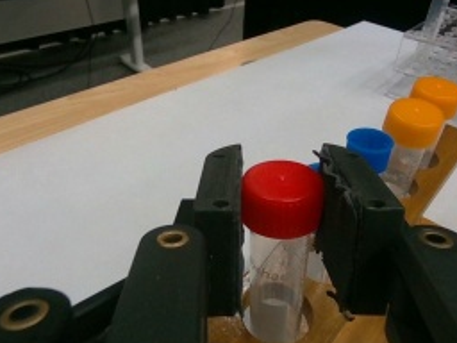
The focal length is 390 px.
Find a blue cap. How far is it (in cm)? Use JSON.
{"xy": [368, 142], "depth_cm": 13.7}
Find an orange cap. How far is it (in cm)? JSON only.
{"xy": [413, 120], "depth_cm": 14.6}
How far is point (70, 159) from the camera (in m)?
0.32
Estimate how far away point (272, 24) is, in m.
1.55
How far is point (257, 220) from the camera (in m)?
0.09
